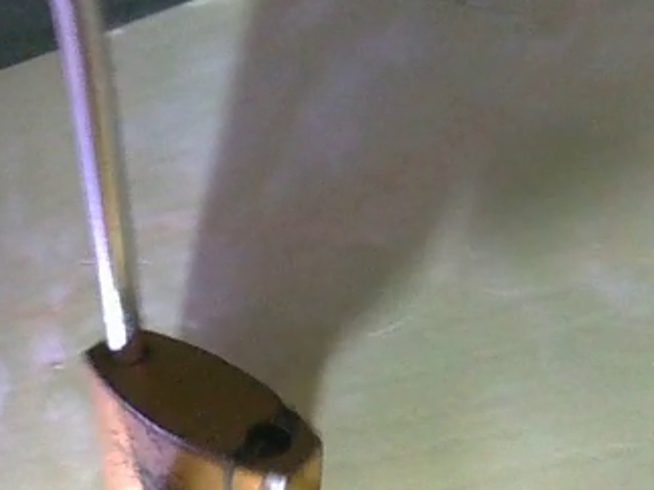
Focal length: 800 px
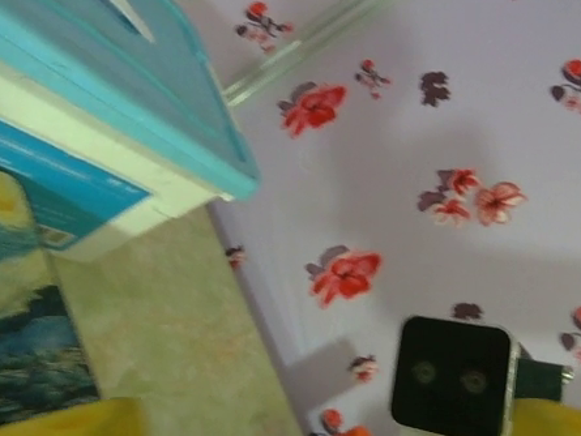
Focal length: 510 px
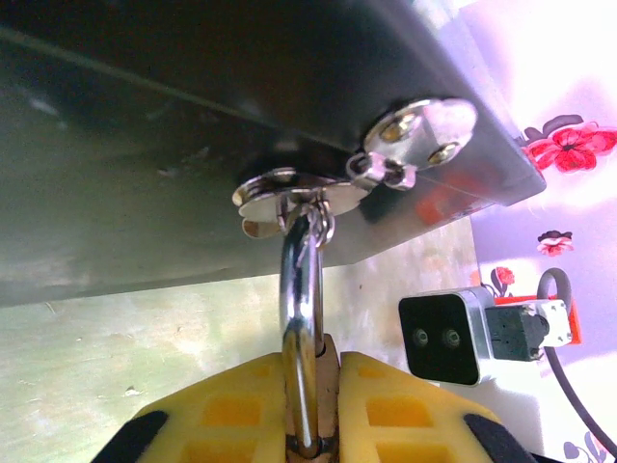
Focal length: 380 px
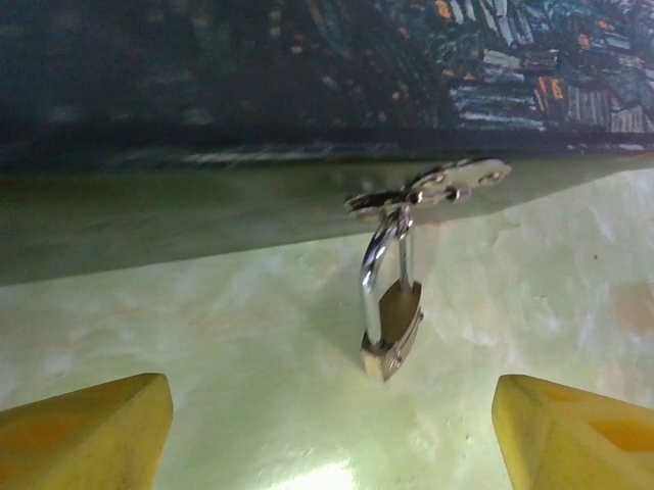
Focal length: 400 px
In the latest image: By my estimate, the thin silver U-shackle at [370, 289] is 9.4 cm from the camera.
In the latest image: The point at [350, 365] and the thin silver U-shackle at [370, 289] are 6.0 cm apart.
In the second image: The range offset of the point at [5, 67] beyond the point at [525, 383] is 8.6 cm.
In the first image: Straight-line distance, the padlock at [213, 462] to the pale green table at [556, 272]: 4.7 cm.
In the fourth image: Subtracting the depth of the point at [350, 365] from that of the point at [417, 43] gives -7.8 cm.
